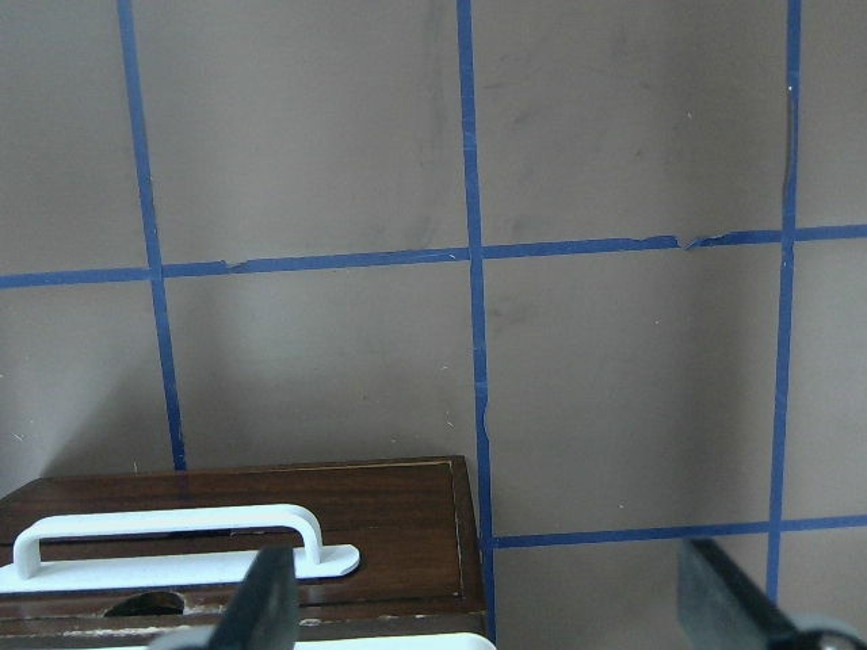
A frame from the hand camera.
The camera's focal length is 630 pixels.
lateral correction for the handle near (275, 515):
left
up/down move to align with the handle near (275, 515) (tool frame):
down by 6 centimeters
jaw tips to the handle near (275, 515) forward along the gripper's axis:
18 centimeters
